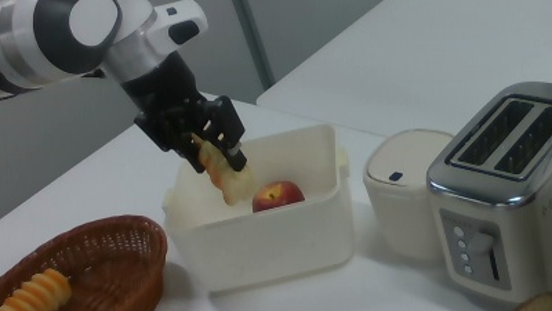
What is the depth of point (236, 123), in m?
1.011
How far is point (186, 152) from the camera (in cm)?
106.4
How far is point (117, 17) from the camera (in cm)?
86.7
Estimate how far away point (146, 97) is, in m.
0.961
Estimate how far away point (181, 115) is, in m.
0.999
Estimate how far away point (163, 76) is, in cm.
95.5
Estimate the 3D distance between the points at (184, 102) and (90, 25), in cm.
17.9
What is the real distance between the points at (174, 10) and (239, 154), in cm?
19.4
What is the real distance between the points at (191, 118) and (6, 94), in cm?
20.8
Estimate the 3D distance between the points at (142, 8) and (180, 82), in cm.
9.5
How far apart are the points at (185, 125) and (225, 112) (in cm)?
5.4
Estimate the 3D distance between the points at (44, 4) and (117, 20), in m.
0.079
